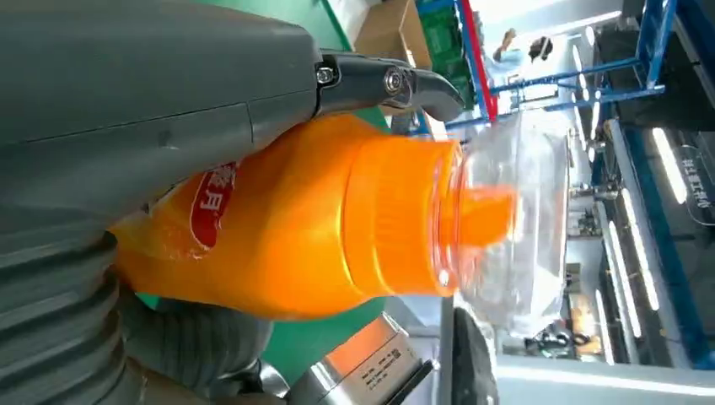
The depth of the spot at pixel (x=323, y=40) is 25.8 inches.
